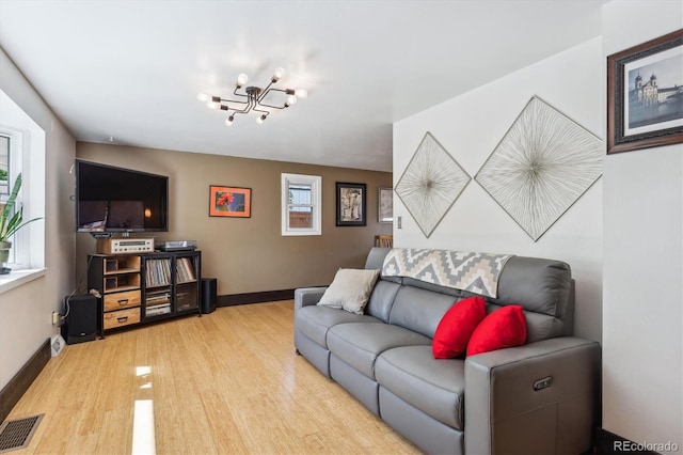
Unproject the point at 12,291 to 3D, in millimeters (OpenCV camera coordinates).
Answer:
(-2212, 427, 2443)

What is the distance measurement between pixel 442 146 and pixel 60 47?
2840 mm

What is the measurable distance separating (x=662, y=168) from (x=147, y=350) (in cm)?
402

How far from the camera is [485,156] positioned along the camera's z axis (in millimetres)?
2852

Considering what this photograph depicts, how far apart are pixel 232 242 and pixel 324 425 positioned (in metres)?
3.81

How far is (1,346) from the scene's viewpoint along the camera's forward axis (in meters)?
2.25

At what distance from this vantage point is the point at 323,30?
6.61 ft

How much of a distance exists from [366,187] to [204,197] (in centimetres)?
284

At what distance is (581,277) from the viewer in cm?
221

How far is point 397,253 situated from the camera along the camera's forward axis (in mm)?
3219

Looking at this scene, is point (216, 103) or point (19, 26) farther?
point (216, 103)

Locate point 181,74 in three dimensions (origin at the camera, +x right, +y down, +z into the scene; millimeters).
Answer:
(-1136, -1091, 2590)

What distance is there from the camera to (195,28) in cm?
199

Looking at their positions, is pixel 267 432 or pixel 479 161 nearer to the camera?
pixel 267 432

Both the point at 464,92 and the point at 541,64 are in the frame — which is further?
the point at 464,92

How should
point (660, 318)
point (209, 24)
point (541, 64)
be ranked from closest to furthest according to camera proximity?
point (660, 318) < point (209, 24) < point (541, 64)

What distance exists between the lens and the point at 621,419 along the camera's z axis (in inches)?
70.1

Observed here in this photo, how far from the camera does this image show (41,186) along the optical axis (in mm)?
3088

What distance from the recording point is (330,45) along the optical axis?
218cm

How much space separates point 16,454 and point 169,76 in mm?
2420

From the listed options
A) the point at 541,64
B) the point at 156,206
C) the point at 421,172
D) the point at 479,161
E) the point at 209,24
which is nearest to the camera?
the point at 209,24

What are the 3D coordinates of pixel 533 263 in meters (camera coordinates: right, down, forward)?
(1.14, 0.21, 2.16)

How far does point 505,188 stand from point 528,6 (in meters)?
1.23
